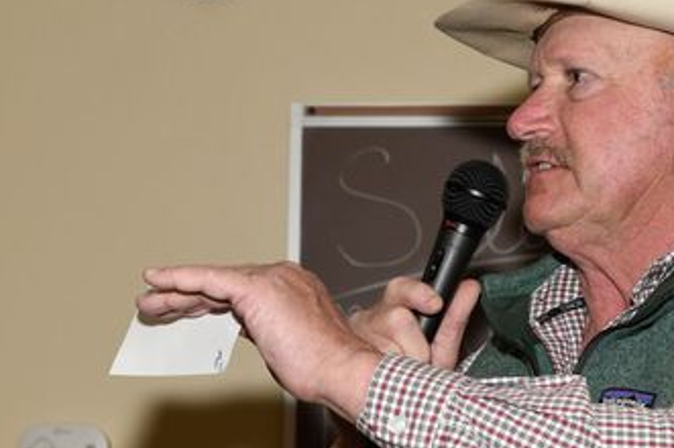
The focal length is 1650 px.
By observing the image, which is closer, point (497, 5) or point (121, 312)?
point (497, 5)

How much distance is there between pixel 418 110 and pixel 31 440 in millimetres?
868

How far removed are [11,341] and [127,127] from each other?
422mm

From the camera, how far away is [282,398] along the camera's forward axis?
279cm

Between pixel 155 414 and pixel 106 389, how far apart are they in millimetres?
97

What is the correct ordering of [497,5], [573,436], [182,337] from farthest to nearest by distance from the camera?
[497,5] → [182,337] → [573,436]

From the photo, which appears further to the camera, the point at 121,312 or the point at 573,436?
the point at 121,312

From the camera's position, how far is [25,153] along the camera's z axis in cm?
295

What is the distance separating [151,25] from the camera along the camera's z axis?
2963 mm

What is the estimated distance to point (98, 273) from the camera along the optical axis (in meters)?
2.89

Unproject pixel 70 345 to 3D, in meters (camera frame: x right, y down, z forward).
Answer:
(-0.46, 0.21, 2.87)

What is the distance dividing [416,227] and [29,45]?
0.78 meters

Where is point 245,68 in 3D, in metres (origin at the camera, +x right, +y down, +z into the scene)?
(-0.16, -0.28, 2.92)

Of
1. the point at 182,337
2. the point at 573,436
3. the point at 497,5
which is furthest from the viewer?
the point at 497,5

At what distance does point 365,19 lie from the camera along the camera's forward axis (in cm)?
292

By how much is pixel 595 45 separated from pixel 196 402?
118 centimetres

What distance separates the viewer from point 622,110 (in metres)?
1.89

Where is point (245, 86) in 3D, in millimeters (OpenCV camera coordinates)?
(-162, -243, 2916)

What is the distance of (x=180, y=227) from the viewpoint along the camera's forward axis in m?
2.89

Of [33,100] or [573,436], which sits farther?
[33,100]

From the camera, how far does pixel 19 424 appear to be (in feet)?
9.40

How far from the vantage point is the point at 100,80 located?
2.96 meters

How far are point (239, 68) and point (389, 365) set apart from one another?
157cm
